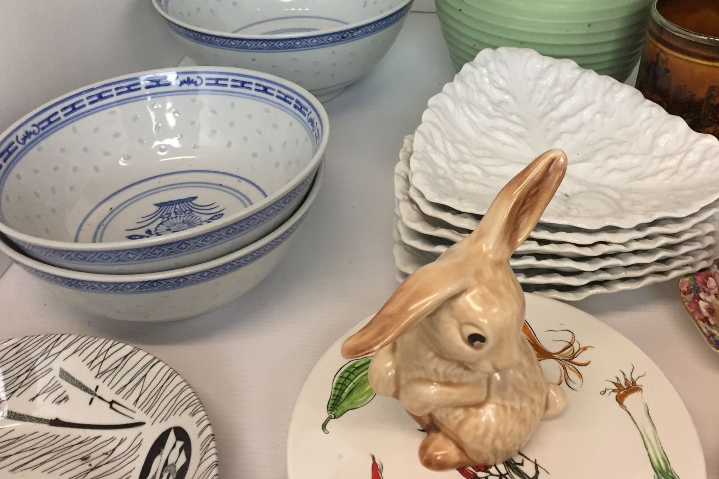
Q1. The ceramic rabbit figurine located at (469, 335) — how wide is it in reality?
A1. 8.7 centimeters

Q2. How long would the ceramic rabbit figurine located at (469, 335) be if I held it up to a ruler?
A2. 14.6 centimeters

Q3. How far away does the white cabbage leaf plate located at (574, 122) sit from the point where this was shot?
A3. 70.7 centimeters

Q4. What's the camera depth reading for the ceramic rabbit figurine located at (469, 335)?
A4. 47.4 centimeters

